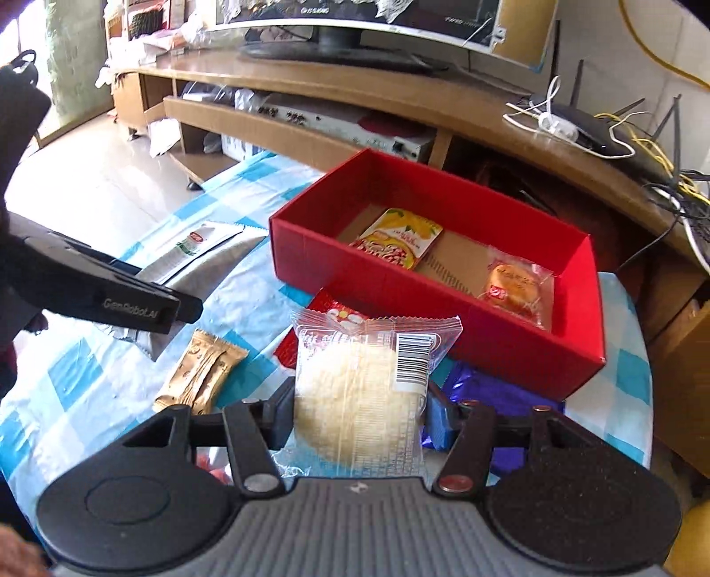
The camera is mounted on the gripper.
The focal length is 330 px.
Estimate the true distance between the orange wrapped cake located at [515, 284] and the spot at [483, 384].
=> 12.0 cm
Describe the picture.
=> A gripper holds a clear packet of pale round food over a table with a blue and white checked cloth, near an open red box and other packets, with another robot arm at the left and a monitor on a wooden desk behind.
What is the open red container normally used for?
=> Holding or storing items
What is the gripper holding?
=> It is holding a clear plastic packet with a round, pale food item inside.
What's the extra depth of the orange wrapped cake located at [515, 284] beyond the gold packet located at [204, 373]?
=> 8.3 cm
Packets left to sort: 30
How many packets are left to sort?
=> 30 packets
